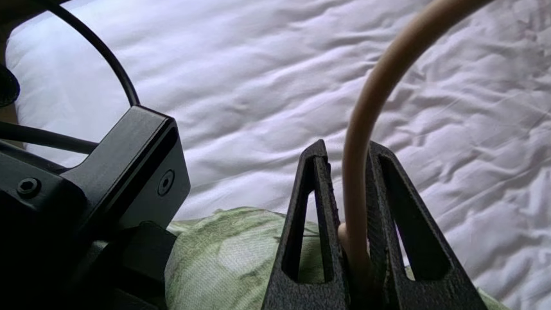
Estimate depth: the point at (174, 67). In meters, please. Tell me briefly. It's about 0.618 metres away.
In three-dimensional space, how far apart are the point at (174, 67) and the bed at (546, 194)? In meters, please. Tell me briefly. My estimate is 0.543 metres.
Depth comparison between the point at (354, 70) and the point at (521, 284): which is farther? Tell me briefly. The point at (354, 70) sits farther back.
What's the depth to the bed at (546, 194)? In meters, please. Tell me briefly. About 0.508 metres.
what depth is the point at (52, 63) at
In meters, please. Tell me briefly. Somewhere near 0.633 metres.
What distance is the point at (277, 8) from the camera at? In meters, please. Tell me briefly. Somewhere near 0.653 metres.
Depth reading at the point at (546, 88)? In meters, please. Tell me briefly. It's roughly 0.574 metres from the lens.
